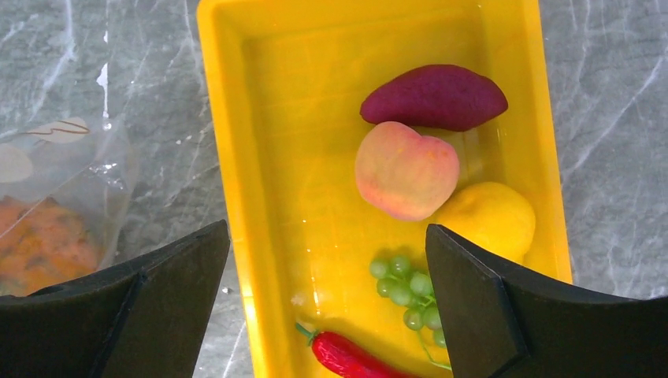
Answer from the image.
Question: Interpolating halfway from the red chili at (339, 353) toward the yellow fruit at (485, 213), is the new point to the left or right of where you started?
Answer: Right.

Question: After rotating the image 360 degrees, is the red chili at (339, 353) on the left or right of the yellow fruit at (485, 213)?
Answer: Left.

